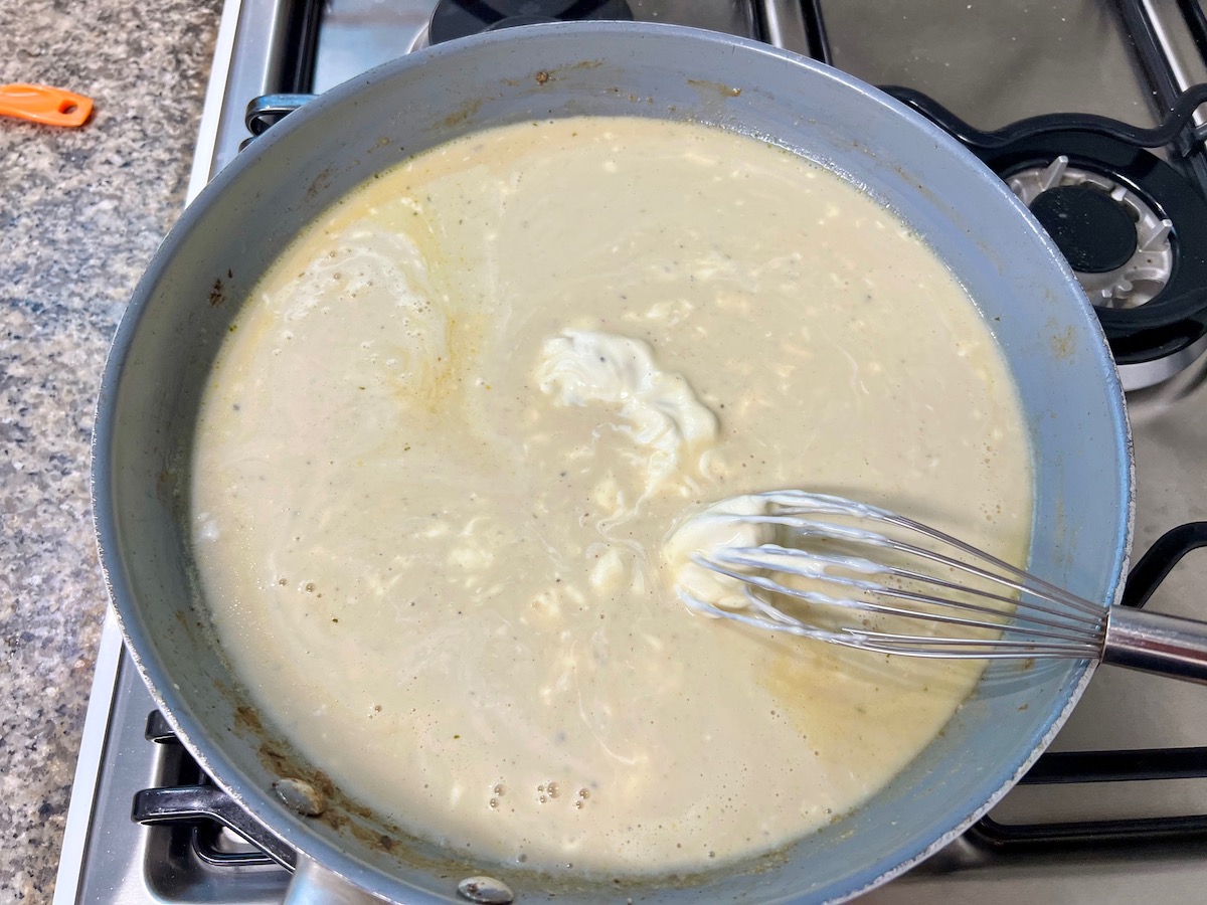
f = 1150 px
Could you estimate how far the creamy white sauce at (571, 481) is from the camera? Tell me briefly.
Roughly 36.0 centimetres from the viewpoint.

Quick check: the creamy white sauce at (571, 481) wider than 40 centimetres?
No

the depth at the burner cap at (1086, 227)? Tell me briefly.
About 38.5 centimetres.

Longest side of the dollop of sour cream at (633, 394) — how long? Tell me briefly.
Roughly 6.1 centimetres at its longest.

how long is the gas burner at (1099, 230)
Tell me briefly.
Around 6.0 centimetres long.

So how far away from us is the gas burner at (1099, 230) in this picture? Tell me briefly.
38.4 centimetres, roughly.

